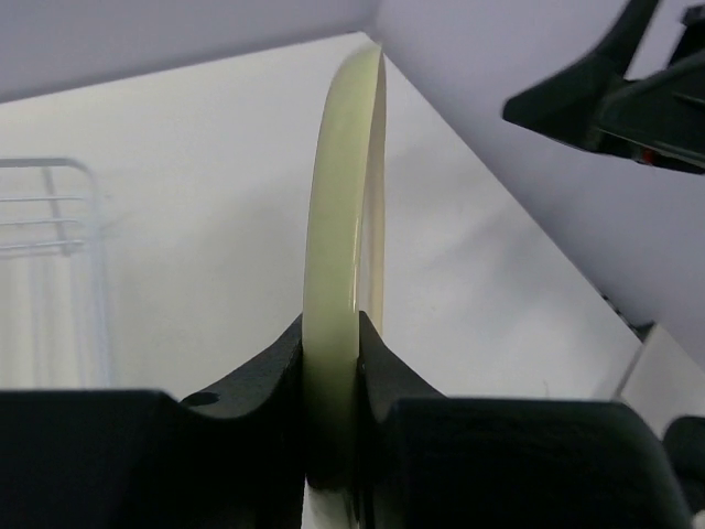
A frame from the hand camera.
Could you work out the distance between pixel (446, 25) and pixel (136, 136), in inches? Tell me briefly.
The 3D distance between pixel (446, 25) and pixel (136, 136) comes to 20.0 in.

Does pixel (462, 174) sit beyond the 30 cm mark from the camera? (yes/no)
yes

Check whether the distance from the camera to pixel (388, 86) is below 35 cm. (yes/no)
no

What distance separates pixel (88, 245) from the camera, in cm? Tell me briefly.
From the lens, pixel (88, 245) is about 41.2 cm away.

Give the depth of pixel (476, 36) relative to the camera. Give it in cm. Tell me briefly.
Pixel (476, 36) appears at a camera distance of 66.5 cm.

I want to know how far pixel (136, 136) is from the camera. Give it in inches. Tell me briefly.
The camera is separated from pixel (136, 136) by 19.0 in.

